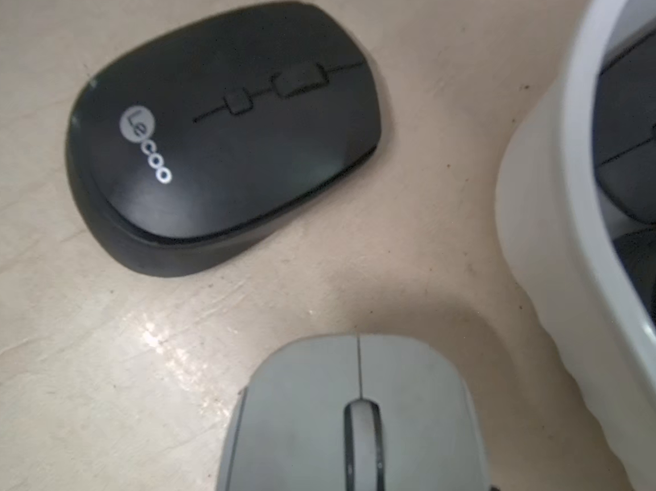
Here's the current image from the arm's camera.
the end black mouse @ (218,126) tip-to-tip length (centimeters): 9.5
